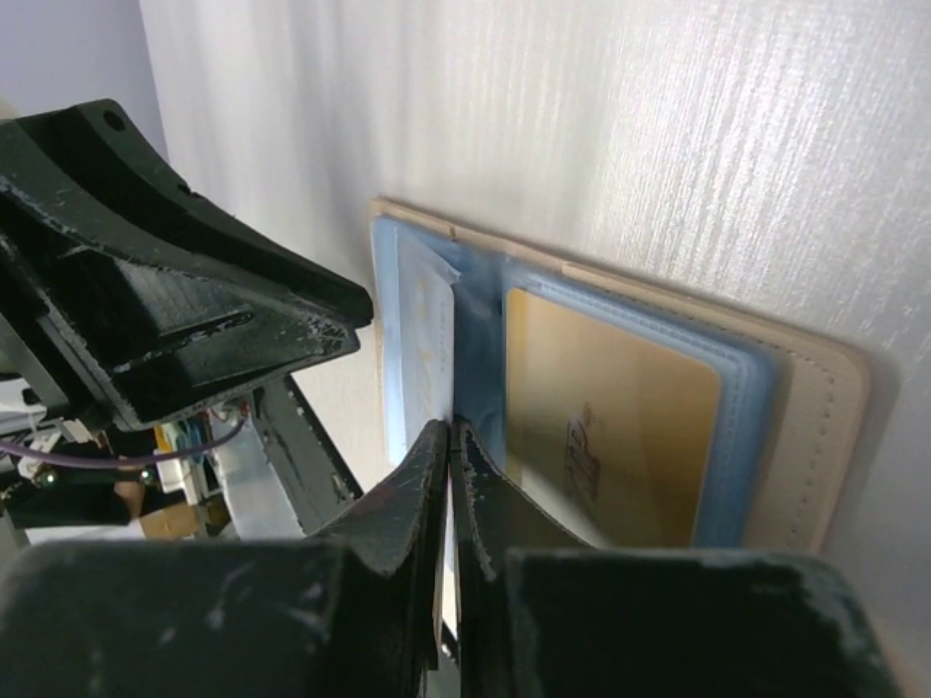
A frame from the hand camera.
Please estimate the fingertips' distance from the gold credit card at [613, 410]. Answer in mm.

roughly 50 millimeters

